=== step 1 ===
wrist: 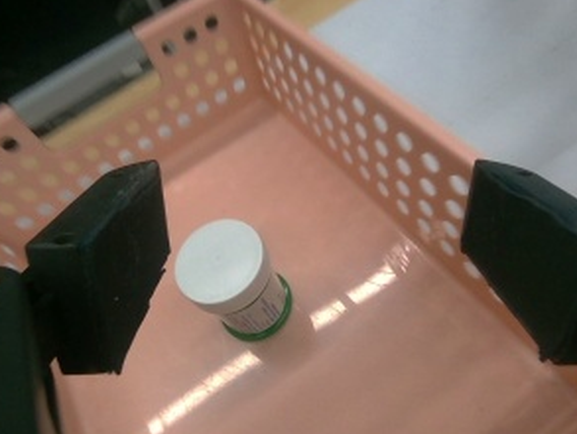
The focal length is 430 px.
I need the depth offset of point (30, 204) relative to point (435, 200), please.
about 8.0 centimeters

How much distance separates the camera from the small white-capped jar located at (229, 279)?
about 17.5 centimeters

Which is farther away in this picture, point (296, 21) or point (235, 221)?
point (296, 21)

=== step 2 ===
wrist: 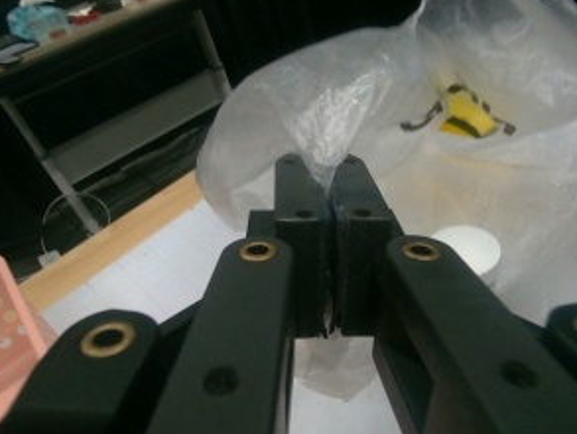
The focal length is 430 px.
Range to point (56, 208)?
about 158.8 centimeters

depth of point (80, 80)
about 151.0 centimeters

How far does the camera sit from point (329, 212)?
about 9.7 centimeters

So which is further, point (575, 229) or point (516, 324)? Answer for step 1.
point (516, 324)

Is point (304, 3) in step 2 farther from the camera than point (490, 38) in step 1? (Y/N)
Y

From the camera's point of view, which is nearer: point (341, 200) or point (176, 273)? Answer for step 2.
point (341, 200)

